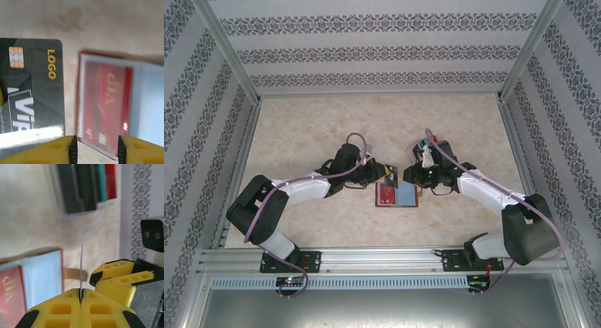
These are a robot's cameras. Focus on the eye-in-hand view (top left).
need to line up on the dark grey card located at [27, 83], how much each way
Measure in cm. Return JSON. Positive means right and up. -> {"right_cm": -3.9, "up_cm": 1.7}
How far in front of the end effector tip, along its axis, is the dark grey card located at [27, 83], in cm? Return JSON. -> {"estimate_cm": 2.9}
